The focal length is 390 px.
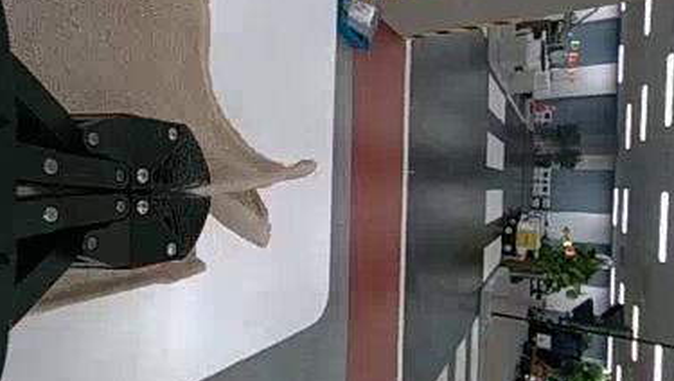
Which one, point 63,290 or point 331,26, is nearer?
point 63,290

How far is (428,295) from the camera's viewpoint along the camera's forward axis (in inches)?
148.51

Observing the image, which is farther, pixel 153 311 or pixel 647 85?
pixel 647 85

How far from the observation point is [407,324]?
3.289 metres

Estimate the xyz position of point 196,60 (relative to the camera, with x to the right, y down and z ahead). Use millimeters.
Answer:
(-110, -103, 307)

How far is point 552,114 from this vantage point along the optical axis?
1287.2 cm

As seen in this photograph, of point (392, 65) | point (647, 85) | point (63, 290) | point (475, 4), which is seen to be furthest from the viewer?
point (647, 85)

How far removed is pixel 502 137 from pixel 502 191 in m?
1.077

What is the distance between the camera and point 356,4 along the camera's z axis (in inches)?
80.70

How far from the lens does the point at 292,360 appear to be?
1.845m

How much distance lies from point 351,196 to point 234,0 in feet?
6.686

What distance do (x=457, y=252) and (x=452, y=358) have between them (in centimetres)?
124.6

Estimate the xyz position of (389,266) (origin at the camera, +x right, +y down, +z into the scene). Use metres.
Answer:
(0.389, 0.569, 2.909)

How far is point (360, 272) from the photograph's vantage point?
2.517 meters

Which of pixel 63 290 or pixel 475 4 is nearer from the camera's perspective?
pixel 63 290

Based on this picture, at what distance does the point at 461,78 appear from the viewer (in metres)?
4.690

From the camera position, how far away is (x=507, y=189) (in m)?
8.447

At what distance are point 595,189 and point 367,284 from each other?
42.759ft

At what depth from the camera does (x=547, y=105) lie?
42.171 ft

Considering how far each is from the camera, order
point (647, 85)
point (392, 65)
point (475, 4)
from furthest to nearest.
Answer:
point (647, 85)
point (392, 65)
point (475, 4)

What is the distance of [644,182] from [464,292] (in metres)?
6.192

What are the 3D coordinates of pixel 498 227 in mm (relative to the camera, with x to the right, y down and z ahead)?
(3165, 720, 7580)

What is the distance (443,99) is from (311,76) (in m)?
3.832
